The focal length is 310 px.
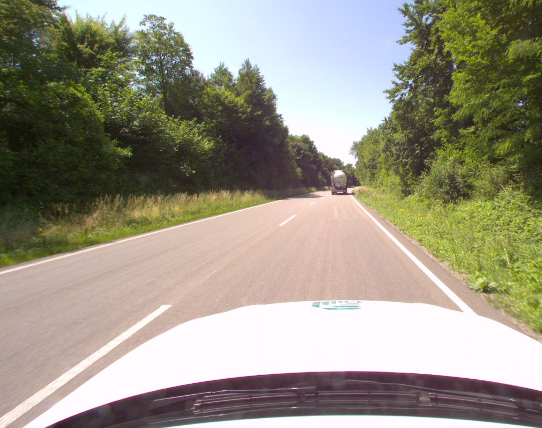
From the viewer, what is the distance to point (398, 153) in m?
29.2

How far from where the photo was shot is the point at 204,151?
2843 cm

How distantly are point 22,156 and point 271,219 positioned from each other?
9.06m

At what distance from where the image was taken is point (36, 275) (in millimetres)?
6472

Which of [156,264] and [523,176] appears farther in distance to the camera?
[523,176]

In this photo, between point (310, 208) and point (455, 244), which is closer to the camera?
point (455, 244)

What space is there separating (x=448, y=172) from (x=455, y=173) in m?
0.40

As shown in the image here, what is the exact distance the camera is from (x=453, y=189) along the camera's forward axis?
14947 mm

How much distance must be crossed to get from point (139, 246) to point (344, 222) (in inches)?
281

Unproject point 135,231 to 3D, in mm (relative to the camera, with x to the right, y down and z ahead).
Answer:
(-4293, 524, 11449)

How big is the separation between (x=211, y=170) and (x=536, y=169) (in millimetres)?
27094

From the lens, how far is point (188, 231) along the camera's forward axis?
11195mm

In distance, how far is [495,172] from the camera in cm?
1149

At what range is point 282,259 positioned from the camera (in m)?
6.66

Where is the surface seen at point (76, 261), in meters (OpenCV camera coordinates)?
(-3.80, 0.90, 7.34)

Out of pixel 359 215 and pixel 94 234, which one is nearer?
pixel 94 234

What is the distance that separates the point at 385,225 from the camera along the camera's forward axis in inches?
434

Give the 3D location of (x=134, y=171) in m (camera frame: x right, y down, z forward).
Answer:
(-7.99, -2.62, 20.71)

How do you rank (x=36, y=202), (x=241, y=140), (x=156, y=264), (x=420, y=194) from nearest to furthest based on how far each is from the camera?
(x=156, y=264)
(x=36, y=202)
(x=420, y=194)
(x=241, y=140)

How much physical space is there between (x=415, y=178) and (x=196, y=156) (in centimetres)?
1800

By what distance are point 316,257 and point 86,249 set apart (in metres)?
5.59

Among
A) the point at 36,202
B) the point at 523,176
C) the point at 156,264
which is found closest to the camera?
the point at 156,264

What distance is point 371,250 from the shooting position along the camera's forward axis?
6926mm
